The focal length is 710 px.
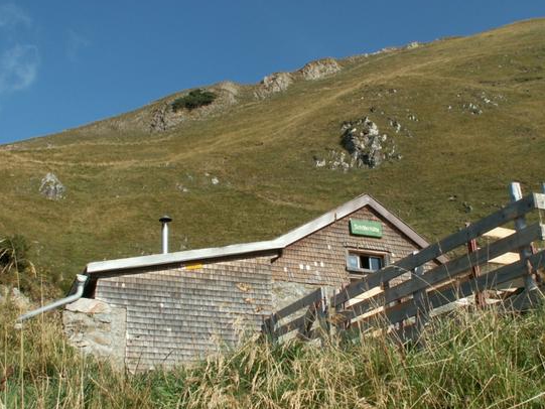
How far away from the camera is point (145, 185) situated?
183 feet

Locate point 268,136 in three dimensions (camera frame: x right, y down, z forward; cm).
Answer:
(-41, -703, 7317)

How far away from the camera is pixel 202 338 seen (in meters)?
16.7

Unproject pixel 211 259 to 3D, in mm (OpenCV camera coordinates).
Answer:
(-1562, 1397, 17954)

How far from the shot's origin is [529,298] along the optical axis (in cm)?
641

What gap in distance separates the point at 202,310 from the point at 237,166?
152 ft

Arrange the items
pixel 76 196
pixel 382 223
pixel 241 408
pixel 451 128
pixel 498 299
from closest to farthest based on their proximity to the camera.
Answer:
pixel 241 408, pixel 498 299, pixel 382 223, pixel 76 196, pixel 451 128

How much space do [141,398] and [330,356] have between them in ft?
4.56

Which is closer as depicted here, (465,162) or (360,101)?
(465,162)

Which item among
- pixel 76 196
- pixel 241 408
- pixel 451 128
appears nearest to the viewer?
pixel 241 408

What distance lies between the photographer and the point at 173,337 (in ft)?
55.3

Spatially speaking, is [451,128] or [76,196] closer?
[76,196]

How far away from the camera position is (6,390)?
15.2 ft

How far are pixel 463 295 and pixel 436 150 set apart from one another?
2182 inches

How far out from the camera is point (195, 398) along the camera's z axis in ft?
16.0

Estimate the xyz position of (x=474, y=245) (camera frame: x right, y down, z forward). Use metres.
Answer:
(2.22, 0.45, 7.67)

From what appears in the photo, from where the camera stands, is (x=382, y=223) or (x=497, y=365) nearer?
(x=497, y=365)

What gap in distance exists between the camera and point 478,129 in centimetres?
6442

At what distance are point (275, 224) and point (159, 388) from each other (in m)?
40.7

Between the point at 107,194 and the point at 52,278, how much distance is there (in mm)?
24127

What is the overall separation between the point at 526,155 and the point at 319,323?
5218 cm

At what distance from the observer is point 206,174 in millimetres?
59602

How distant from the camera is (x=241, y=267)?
1837 centimetres
